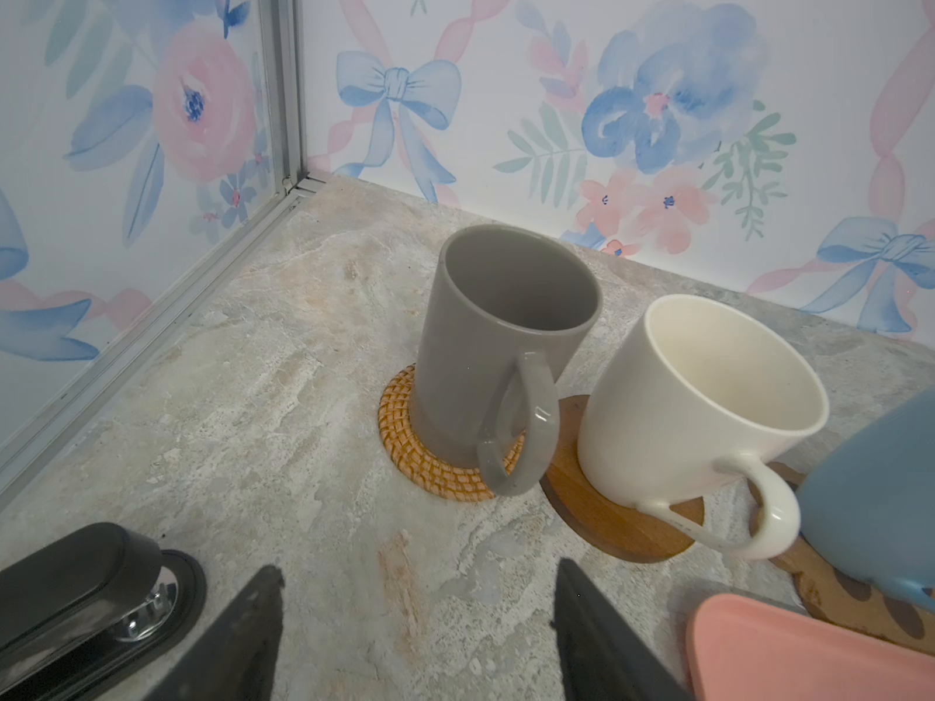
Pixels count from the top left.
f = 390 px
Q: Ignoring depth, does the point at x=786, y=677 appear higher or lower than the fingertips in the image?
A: Lower.
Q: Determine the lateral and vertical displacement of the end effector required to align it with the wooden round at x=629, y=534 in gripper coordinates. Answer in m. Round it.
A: Right 0.12 m; down 0.10 m.
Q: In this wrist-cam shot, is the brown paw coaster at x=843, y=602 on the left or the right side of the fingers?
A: Right.
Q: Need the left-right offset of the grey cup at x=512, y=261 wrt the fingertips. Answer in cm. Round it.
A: Right 5 cm.
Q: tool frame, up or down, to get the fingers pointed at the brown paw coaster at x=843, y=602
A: Down.
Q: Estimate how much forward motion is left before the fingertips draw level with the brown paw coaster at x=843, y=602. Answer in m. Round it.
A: Approximately 0.08 m.
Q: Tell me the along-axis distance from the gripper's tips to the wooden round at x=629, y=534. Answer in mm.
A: Approximately 96 mm.
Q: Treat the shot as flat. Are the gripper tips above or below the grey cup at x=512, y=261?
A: Below.
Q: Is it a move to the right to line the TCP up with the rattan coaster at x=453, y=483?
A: Yes.
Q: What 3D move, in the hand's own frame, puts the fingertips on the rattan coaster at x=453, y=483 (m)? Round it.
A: Right 0.02 m; down 0.08 m; forward 0.12 m.
